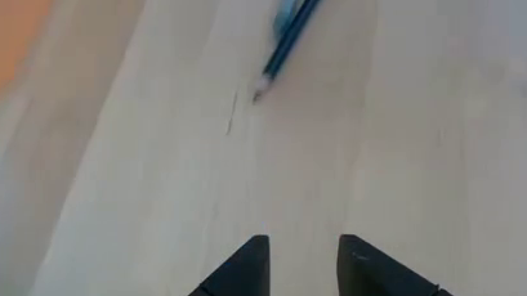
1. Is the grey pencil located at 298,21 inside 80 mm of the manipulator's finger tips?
No.
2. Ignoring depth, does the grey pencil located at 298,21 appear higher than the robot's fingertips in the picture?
Yes.
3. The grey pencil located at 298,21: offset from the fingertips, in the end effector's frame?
8 mm right / 65 mm up / 154 mm forward.
